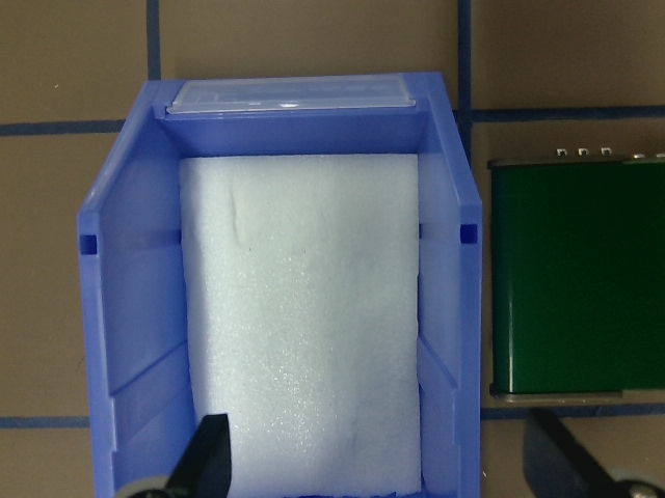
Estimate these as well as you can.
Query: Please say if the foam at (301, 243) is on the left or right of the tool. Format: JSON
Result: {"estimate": "left"}
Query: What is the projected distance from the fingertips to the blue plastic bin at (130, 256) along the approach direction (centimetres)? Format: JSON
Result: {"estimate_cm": 12.1}
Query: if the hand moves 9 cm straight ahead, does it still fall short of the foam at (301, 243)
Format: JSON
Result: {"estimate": true}
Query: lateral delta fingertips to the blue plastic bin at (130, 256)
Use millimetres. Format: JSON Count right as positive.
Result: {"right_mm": -131}
